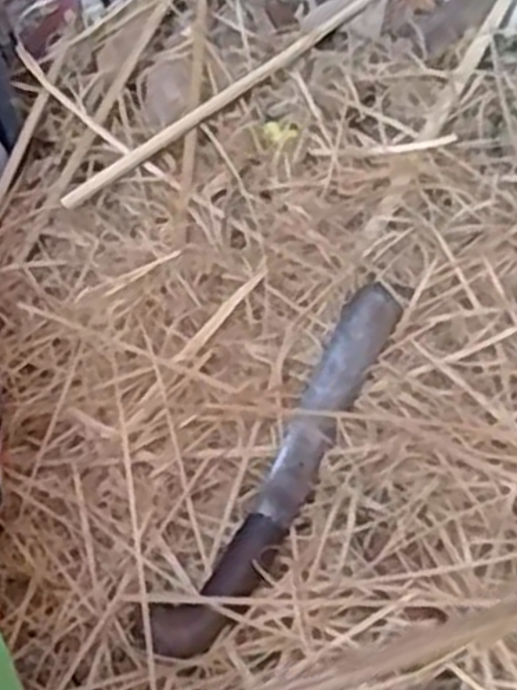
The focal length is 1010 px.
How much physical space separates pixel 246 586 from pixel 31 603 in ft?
0.558

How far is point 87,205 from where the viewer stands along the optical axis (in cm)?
98.7

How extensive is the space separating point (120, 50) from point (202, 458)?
1.687 feet

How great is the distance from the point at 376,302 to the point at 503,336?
0.375 ft

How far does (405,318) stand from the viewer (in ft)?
3.046

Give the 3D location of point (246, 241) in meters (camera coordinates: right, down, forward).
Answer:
(-0.013, -0.099, 0.979)

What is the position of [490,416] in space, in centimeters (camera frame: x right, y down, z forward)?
(19.7, 6.3, 90.8)

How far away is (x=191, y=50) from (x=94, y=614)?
0.639 meters

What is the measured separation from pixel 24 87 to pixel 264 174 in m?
0.281

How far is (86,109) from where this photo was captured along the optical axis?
3.548 ft

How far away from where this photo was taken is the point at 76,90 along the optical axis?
109.2 centimetres

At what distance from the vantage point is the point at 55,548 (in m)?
0.795

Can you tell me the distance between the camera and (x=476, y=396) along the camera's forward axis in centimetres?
91.5

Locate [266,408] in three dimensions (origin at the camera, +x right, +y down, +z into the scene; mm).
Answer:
(5, 55, 873)

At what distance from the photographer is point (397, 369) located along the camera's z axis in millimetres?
918

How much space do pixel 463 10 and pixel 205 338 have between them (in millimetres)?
549

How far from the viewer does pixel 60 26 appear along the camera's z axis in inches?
44.65

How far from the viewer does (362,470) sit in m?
0.862
